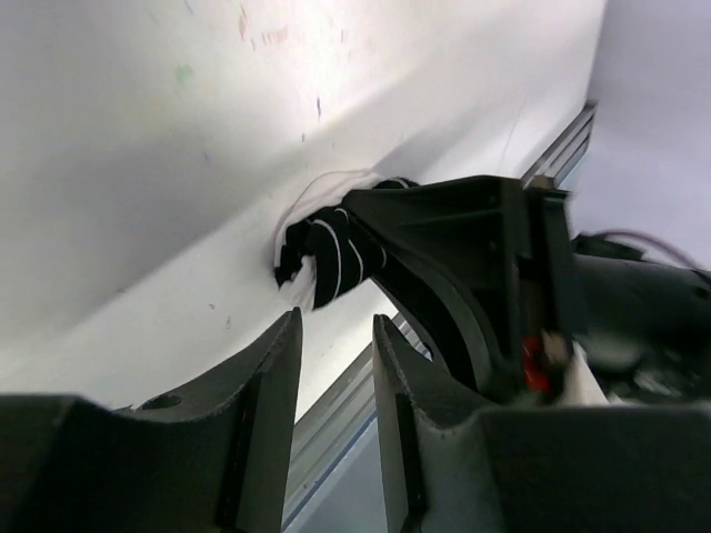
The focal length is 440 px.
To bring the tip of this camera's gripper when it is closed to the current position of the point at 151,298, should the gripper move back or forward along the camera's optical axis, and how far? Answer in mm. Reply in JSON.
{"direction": "forward", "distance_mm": 19}

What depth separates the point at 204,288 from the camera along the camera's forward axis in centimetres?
18.7

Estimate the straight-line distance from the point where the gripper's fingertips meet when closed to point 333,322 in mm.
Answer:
127

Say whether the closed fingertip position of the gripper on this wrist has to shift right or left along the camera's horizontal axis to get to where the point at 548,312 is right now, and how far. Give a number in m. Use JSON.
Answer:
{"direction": "right", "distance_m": 0.079}

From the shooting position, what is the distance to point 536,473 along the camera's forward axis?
0.03 meters

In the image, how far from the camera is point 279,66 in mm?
176

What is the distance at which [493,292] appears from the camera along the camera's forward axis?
0.557 feet

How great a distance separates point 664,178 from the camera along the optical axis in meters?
0.59

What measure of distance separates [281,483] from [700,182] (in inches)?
27.03

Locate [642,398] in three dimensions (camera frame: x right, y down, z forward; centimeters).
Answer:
(11.8, 5.3, 17.6)

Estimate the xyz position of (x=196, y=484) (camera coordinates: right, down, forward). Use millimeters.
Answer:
(-21, 28, 56)

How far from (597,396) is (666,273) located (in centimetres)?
7.6

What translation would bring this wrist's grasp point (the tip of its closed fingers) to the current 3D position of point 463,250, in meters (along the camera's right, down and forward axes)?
(0.054, -0.026, 0.042)

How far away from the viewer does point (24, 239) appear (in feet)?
0.42

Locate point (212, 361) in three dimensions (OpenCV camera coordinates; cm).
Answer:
(-6.7, 4.4, 20.5)

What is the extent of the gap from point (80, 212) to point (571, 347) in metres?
0.17

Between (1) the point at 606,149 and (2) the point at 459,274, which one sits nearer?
(2) the point at 459,274

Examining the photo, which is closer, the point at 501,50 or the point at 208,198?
the point at 208,198

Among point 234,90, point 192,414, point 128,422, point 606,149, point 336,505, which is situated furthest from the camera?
point 606,149

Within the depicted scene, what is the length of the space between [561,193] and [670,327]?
67 mm

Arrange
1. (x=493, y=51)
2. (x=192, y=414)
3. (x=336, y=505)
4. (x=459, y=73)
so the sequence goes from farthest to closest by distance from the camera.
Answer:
1. (x=336, y=505)
2. (x=493, y=51)
3. (x=459, y=73)
4. (x=192, y=414)

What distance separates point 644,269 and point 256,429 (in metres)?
0.18

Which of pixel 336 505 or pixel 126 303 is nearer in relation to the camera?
pixel 126 303

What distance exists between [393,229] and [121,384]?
5.18 inches

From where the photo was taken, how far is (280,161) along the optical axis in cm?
19.5

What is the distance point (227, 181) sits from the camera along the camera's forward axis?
0.18 meters

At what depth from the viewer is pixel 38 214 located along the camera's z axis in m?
0.13
